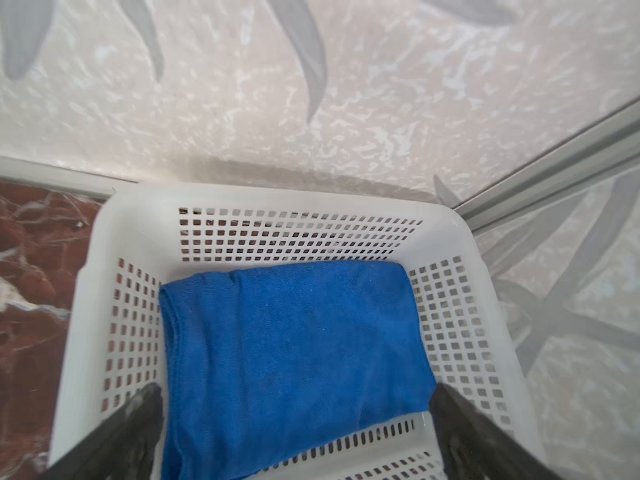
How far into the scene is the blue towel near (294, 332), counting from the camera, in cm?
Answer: 27.9 cm
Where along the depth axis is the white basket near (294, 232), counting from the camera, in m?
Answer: 0.260 m
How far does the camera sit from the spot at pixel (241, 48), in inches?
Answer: 7.2 in
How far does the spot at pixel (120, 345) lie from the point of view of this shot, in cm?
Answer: 17.7 cm
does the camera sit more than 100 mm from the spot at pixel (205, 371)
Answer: yes
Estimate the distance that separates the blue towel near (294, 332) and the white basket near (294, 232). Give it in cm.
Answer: 9.8 cm
